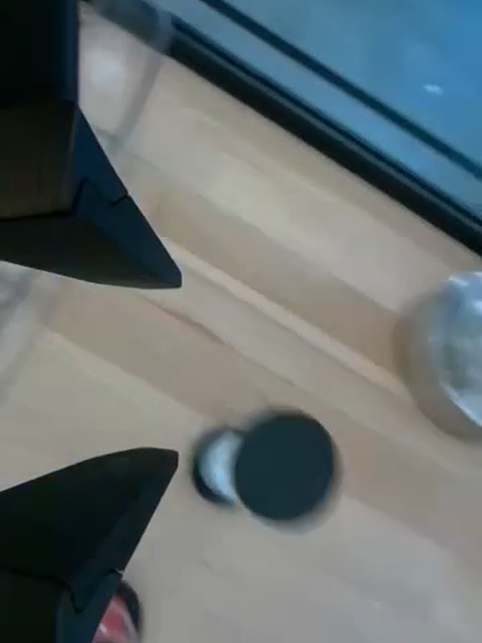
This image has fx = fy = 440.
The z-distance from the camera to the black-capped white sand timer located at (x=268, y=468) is 0.174 meters.
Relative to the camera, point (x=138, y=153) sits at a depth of 0.316 meters.
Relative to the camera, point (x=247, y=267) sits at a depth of 0.314 meters.
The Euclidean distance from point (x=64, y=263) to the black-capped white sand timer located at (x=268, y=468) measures 0.123 meters.
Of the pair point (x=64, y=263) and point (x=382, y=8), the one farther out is point (x=382, y=8).
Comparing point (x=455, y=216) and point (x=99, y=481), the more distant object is point (x=455, y=216).
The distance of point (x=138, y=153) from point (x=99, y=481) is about 0.282 meters.
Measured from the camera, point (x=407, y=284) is 0.354 meters away.
